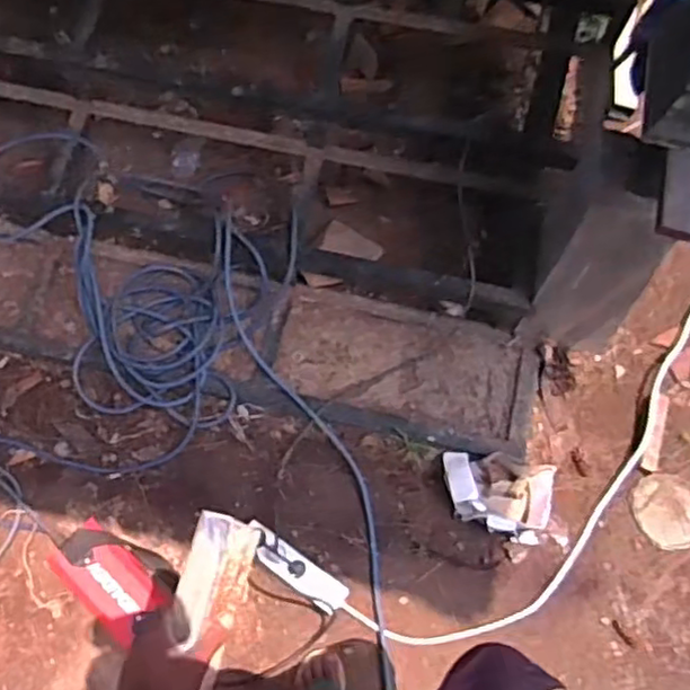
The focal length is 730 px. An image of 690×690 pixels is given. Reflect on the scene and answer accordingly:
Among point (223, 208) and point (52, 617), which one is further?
point (223, 208)

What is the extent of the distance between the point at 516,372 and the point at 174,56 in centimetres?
118.0

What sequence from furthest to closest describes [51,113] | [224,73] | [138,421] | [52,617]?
[224,73], [51,113], [138,421], [52,617]

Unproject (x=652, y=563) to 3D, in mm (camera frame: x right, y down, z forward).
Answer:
(571, 410, 1393)

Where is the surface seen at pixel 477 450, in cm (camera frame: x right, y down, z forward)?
(26.1, 21.3, 147.7)

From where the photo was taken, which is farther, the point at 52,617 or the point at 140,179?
the point at 140,179

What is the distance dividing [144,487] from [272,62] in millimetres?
1124

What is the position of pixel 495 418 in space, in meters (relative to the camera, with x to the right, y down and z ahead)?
(0.301, 0.152, 1.507)

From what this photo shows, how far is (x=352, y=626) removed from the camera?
1364mm

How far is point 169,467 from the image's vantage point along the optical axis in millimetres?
1495

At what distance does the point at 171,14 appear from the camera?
6.281 ft

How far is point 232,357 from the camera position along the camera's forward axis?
5.041 ft

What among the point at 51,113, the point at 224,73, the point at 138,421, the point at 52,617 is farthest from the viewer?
the point at 224,73

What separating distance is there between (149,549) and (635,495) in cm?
95.7

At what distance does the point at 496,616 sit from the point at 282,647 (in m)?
0.41

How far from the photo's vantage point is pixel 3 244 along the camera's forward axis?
1627mm

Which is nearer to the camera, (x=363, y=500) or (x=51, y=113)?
(x=363, y=500)

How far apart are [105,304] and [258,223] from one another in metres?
0.40

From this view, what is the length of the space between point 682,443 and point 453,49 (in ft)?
3.27

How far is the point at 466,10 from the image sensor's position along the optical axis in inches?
77.68

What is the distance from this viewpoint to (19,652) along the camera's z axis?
52.32 inches

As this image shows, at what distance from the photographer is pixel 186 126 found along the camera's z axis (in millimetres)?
1635

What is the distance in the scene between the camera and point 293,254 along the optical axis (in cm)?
150.1
